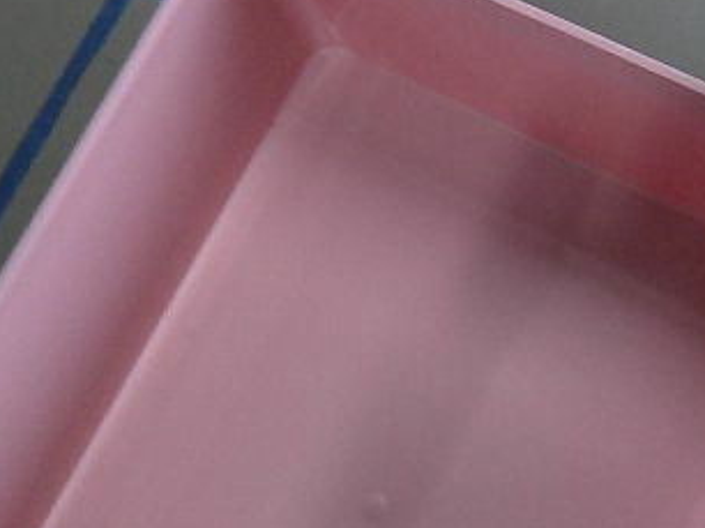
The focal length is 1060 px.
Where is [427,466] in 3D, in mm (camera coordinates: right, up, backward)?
(28, -76, -405)

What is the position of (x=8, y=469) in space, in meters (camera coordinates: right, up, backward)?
(-0.119, -0.071, -0.392)

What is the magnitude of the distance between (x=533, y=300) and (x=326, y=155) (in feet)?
0.34

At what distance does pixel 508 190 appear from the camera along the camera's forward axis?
1.371 ft

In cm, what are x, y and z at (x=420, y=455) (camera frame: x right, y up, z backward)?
(2.6, -7.2, -40.7)

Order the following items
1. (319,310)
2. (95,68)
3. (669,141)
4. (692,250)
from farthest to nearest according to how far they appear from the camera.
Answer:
1. (95,68)
2. (319,310)
3. (692,250)
4. (669,141)

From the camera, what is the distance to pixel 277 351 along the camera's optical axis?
424mm

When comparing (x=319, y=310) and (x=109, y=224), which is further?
(x=319, y=310)

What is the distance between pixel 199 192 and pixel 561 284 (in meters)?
0.14

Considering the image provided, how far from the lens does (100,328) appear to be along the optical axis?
1.320 feet

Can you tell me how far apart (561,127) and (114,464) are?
21.4cm

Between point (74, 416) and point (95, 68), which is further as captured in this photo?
point (95, 68)

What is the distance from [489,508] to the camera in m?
0.40

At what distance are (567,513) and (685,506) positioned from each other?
0.04 m

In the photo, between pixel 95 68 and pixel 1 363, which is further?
pixel 95 68

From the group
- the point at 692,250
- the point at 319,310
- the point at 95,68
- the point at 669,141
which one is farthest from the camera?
the point at 95,68

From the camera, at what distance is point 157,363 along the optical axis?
0.43m

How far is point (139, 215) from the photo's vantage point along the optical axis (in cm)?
38.7

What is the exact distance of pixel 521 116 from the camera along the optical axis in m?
0.40

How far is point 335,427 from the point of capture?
1.361 feet

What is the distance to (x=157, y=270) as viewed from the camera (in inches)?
16.45

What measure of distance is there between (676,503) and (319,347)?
14.7cm

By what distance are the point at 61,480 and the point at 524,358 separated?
18.2 cm
